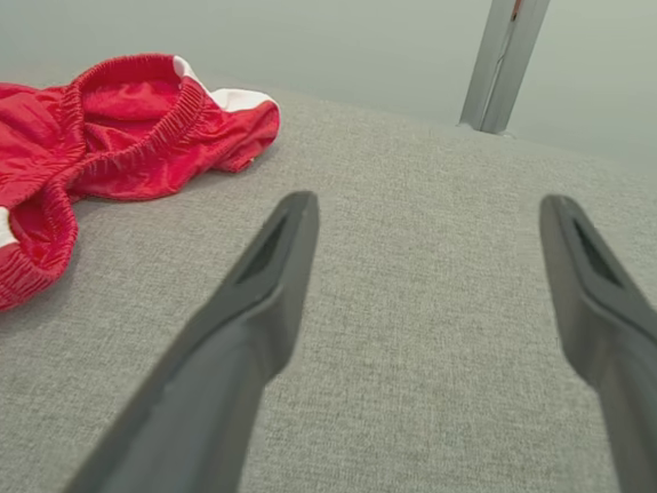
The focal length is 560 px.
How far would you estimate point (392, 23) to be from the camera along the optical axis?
2.381 ft

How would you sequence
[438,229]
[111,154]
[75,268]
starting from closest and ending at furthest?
[75,268]
[111,154]
[438,229]

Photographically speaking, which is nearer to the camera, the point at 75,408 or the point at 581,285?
the point at 581,285

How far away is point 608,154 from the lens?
2.627ft

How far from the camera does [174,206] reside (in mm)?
319

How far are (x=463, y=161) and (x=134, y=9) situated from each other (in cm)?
56.4

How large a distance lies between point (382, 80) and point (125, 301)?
59.7cm

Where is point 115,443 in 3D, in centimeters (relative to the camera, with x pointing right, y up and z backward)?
(-2.3, -2.1, -6.8)

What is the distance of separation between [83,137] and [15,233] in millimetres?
76

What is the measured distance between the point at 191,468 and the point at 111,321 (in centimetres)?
20.1

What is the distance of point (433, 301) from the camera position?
0.281m

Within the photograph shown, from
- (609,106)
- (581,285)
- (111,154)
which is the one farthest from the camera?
(609,106)

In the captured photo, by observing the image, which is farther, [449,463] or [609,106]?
[609,106]

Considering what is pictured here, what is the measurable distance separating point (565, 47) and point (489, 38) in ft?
0.352

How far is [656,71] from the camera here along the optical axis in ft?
2.351

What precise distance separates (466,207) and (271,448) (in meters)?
0.198

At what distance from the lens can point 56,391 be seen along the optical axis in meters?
0.228

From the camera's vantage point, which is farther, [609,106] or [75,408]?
[609,106]

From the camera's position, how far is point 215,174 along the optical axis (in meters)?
0.347

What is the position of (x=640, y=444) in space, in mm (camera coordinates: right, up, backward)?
(36, -23, -62)

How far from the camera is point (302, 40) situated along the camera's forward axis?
0.757 metres

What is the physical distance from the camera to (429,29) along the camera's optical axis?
0.725 m

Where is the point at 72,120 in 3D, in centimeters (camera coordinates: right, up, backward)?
(-13.6, 6.8, -31.4)
